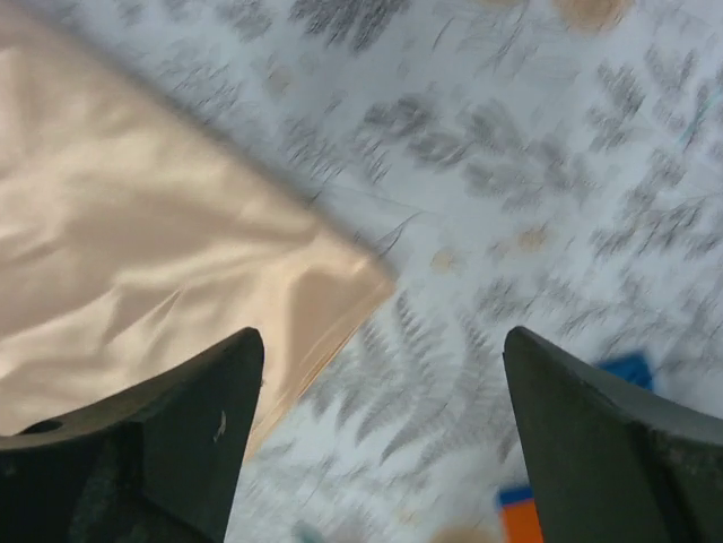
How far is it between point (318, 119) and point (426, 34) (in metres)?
0.056

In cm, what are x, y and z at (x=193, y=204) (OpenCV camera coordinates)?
(-7.8, -3.1, 23.1)

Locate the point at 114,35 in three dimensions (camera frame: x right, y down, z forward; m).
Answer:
(-0.103, -0.099, 0.210)

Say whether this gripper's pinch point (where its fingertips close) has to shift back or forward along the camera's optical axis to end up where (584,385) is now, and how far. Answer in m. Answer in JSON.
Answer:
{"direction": "back", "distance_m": 0.057}

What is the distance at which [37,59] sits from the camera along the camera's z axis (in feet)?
0.709

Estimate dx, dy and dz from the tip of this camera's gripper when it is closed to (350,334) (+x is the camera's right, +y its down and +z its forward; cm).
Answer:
(-1.2, 1.2, 9.7)

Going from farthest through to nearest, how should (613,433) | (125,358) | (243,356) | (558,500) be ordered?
(125,358) → (243,356) → (558,500) → (613,433)

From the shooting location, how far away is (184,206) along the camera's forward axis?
0.232 meters

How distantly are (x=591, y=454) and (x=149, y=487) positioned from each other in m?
0.076

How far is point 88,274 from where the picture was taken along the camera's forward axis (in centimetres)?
24.7

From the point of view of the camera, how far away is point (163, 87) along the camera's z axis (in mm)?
215

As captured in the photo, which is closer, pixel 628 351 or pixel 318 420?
pixel 628 351

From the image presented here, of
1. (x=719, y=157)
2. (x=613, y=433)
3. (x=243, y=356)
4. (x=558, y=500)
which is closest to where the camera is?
(x=613, y=433)

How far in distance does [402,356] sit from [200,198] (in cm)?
12.4

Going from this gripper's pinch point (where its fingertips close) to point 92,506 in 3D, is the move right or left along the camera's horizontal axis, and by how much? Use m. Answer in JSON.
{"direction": "left", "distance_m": 0.042}

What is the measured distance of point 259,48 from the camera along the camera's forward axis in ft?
0.675

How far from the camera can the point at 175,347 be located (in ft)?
0.844

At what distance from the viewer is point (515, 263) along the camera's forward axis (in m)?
0.226

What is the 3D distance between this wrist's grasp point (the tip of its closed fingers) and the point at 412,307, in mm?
91

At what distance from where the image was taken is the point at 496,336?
0.239 meters

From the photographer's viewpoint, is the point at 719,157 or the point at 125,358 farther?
the point at 125,358

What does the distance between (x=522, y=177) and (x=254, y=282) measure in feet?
0.442

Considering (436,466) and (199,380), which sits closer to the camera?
(199,380)

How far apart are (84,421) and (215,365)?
3.4 cm

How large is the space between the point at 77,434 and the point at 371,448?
217 millimetres

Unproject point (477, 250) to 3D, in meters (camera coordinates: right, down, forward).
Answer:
(0.054, -0.010, 0.225)

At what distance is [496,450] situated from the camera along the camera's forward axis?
262mm
